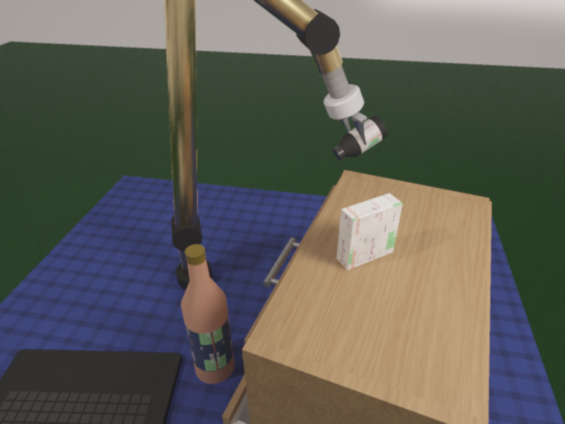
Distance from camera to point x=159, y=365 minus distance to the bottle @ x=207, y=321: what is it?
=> 12.4 cm
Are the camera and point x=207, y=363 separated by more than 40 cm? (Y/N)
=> Y
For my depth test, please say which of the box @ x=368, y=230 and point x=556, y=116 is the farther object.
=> point x=556, y=116
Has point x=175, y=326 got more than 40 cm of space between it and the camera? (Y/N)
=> Y
